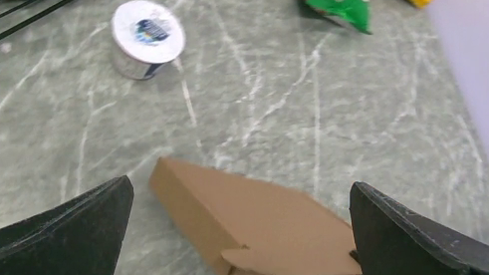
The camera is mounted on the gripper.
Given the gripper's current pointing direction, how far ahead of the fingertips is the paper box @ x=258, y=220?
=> 7.4 cm
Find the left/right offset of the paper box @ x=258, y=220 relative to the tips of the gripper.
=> right by 0.8 cm
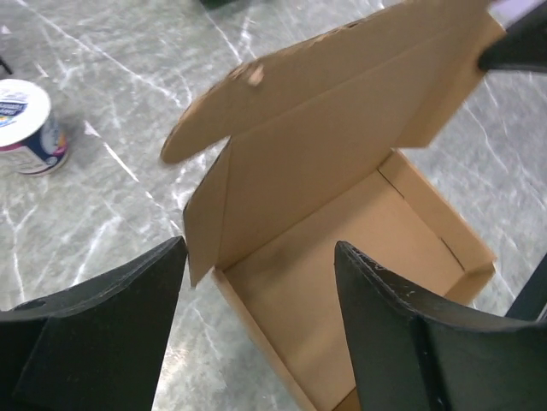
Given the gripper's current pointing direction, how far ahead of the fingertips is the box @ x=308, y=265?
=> 6.3 cm
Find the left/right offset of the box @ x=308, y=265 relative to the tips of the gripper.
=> right by 3.5 cm
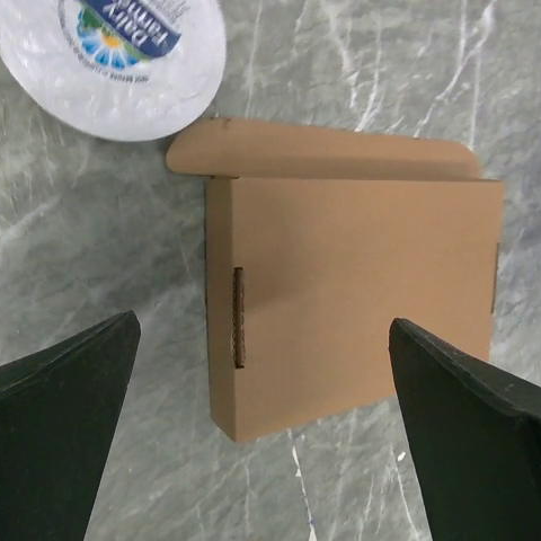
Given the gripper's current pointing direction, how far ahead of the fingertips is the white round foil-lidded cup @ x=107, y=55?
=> 6.2 cm
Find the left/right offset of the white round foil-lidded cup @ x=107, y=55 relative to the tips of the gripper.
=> left by 5.0 cm
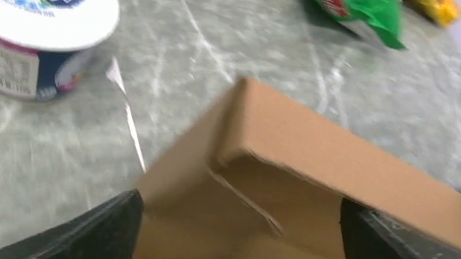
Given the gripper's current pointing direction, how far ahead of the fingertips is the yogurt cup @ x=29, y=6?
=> 7.9 cm
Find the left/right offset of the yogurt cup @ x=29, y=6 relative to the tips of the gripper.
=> left by 9.7 cm
